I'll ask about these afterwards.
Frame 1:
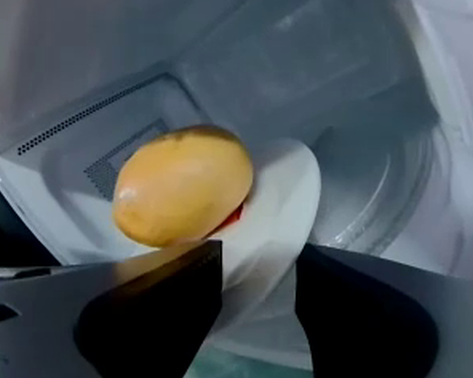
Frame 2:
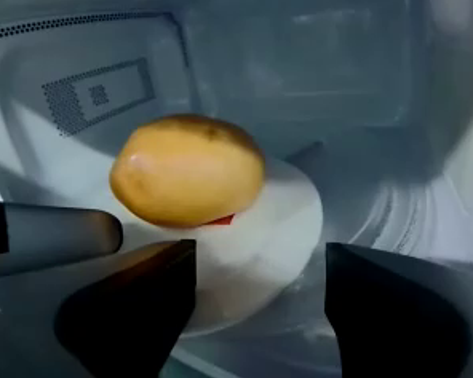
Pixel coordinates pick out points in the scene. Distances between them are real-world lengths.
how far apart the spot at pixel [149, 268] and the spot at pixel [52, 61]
approximately 20.6 cm
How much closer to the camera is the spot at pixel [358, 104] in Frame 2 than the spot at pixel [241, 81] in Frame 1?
6.1 cm
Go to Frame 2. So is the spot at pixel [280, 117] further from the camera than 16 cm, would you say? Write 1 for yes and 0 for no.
1
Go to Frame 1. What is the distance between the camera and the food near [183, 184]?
approximately 11.8 cm
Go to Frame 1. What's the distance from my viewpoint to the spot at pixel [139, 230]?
approximately 13.0 cm
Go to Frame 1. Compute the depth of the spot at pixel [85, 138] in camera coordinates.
approximately 23.2 cm
